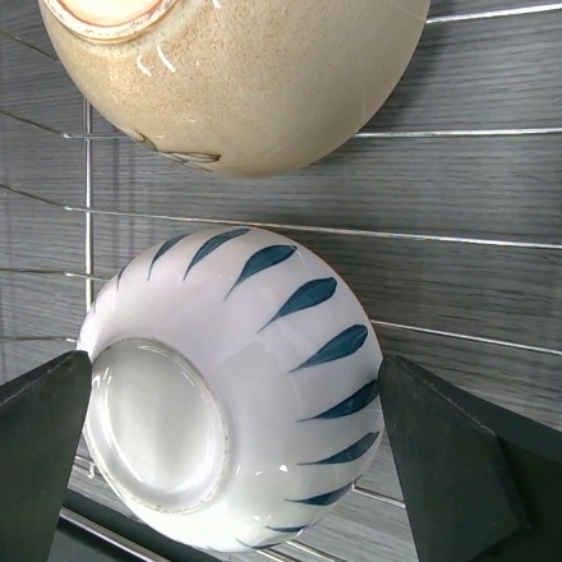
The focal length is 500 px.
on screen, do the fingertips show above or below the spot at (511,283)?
below
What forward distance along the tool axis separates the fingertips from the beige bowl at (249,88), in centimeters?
3.3
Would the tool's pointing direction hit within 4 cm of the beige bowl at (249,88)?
no
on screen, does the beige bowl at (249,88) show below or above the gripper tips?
above
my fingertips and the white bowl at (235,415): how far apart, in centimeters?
2.3
